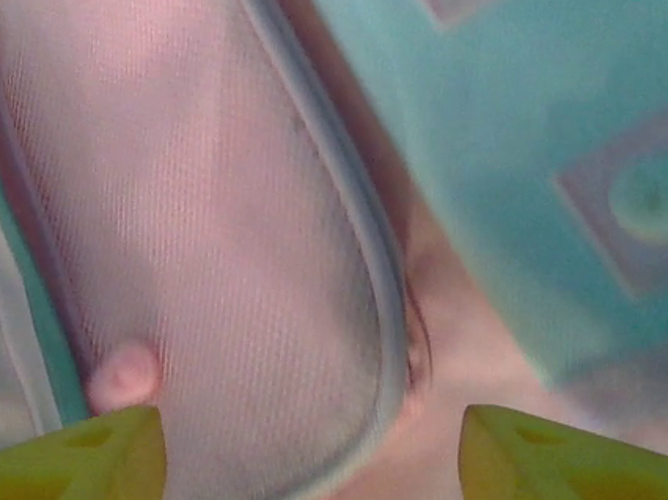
1. Which is nearest the camera out of the spot at (x=60, y=217) and the spot at (x=517, y=458)?
the spot at (x=517, y=458)
2. Which is nearest the camera out of the spot at (x=324, y=44) and the spot at (x=607, y=485)?
the spot at (x=607, y=485)
3. Which is nearest the camera out of the spot at (x=360, y=415) and the spot at (x=77, y=93)?
the spot at (x=360, y=415)
4. Tell me the distance from the viewpoint to the spot at (x=511, y=161). Round it.
Approximately 11 cm.
